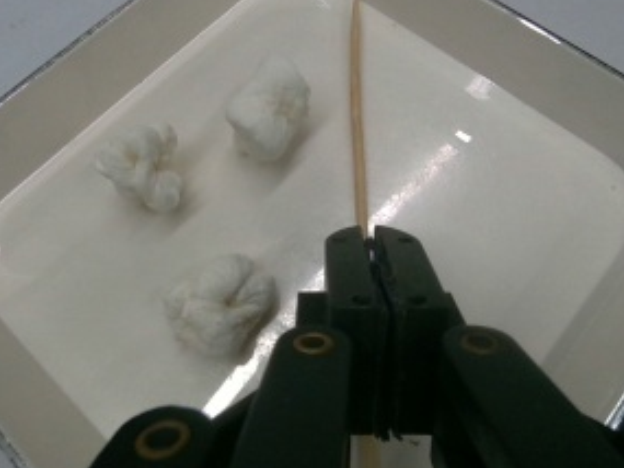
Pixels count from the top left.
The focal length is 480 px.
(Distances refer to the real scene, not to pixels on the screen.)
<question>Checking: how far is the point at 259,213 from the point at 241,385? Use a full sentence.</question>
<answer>A straight line from the point at 259,213 to the point at 241,385 would be 43 millimetres long.</answer>
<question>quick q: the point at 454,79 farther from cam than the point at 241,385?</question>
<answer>Yes.</answer>
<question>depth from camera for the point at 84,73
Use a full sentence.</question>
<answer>The depth at the point at 84,73 is 127 millimetres.</answer>
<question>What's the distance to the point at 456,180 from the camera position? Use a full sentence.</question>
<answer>Seen from the camera, the point at 456,180 lies at a depth of 124 millimetres.</answer>
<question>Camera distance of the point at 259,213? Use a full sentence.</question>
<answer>The range from the camera to the point at 259,213 is 123 millimetres.</answer>
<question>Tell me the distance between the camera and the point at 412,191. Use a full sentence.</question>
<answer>The point at 412,191 has a depth from the camera of 123 millimetres.</answer>
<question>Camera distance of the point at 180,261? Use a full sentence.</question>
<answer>Seen from the camera, the point at 180,261 lies at a depth of 119 millimetres.</answer>
